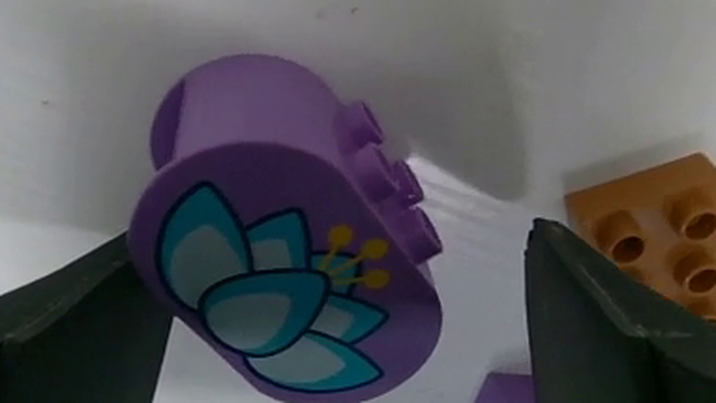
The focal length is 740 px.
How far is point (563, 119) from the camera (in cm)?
15.0
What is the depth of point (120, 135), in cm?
13.9
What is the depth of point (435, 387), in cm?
18.7
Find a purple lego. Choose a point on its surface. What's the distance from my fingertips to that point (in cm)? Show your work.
Where the fingertips would meet: at (333, 239), depth ~ 14.9 cm
Purple lego: at (285, 242), depth ~ 11.5 cm
Forward = object depth - fingertip depth = 11.5 - 14.9 = -3.4 cm
Right of the fingertips ~ -0.6 cm
Down from the fingertips ~ -0.3 cm
Straight-line distance = sqrt(forward**2 + right**2 + down**2) = sqrt((-3.4)**2 + (-0.6)**2 + (-0.3)**2) = 3.5 cm
